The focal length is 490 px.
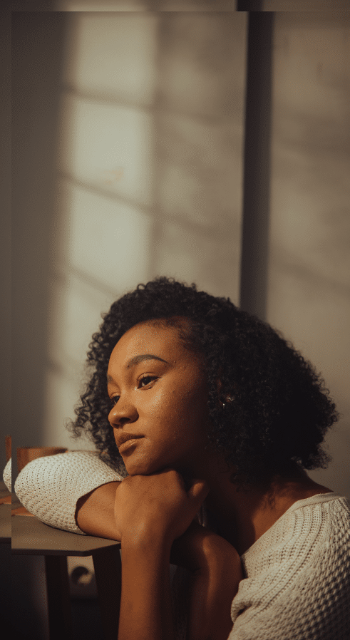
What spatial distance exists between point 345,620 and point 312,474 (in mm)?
485

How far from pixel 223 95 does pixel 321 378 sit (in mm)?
629

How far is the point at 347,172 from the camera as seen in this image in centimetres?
103

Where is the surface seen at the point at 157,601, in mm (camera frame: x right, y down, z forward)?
(-22, 351, 604)

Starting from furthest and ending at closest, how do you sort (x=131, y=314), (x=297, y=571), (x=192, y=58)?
(x=192, y=58)
(x=131, y=314)
(x=297, y=571)

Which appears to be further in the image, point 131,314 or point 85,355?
point 85,355

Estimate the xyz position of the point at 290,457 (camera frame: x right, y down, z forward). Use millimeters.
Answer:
(193, 230, 809)

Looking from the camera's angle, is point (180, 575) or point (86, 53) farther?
point (86, 53)

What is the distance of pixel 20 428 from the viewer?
3.27 feet

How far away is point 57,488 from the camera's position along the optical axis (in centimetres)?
80

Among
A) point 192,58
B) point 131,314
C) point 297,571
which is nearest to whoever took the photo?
point 297,571

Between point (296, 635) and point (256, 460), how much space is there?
23cm

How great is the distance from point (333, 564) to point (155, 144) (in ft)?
2.75

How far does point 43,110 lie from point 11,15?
0.19m

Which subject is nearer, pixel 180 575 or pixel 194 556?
pixel 194 556

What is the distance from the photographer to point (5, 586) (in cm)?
98

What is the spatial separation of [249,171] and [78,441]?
70 cm

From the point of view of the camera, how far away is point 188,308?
80 centimetres

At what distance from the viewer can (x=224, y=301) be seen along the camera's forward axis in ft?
2.80

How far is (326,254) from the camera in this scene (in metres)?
1.03

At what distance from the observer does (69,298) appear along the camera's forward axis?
1.05m

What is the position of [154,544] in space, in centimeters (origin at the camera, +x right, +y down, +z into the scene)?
(-3, 29, 62)

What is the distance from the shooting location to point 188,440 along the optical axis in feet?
2.30
